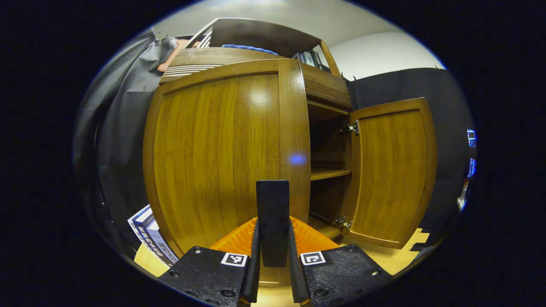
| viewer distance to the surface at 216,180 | 148 mm |
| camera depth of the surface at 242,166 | 156 mm |
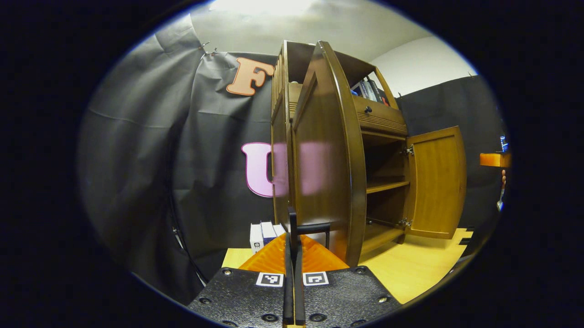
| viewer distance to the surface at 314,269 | 71 mm |
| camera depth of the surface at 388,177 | 633 mm |
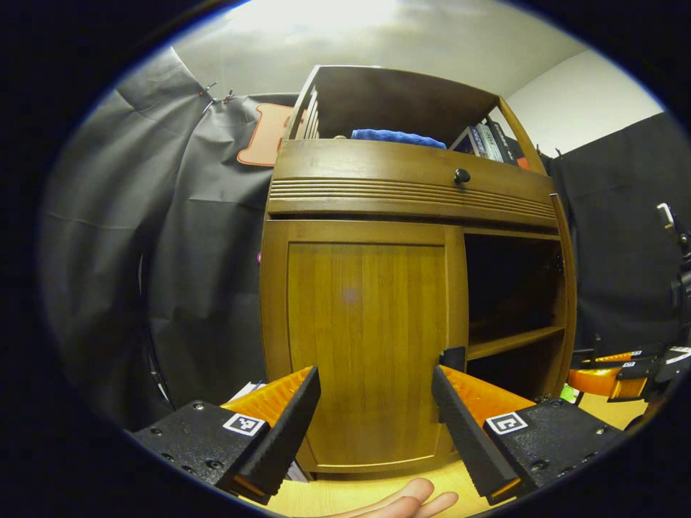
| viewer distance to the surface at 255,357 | 605 mm |
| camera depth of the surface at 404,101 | 536 mm |
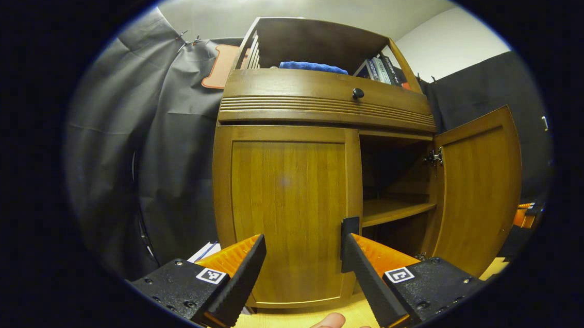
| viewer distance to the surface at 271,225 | 266 mm |
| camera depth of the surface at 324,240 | 272 mm |
